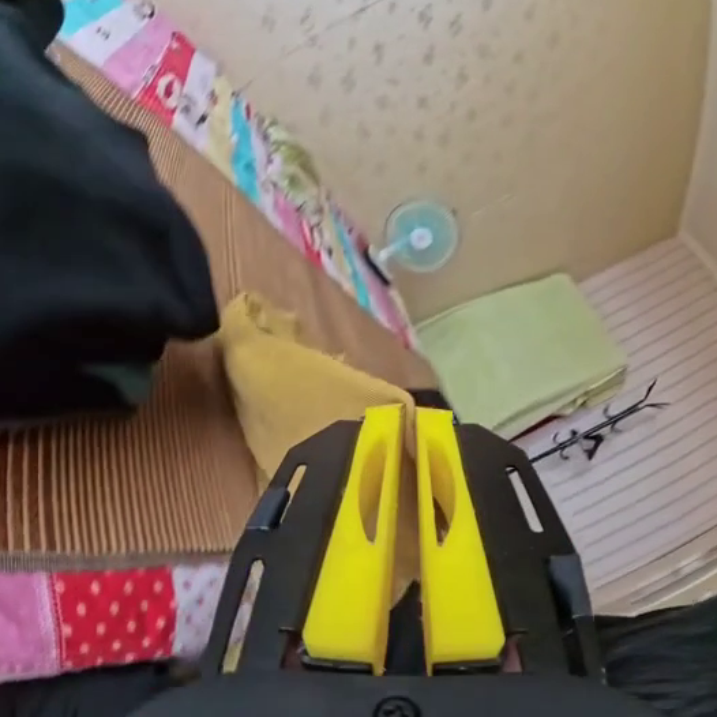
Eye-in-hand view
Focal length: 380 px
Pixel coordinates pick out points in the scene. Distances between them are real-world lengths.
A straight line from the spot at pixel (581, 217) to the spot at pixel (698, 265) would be 133 cm long.
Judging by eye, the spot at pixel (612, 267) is 275 cm from the camera.
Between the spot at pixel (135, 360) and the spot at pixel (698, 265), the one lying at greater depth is the spot at pixel (698, 265).
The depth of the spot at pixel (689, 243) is 250 cm.
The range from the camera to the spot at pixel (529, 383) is 240 cm.
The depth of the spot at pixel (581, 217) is 231 cm.
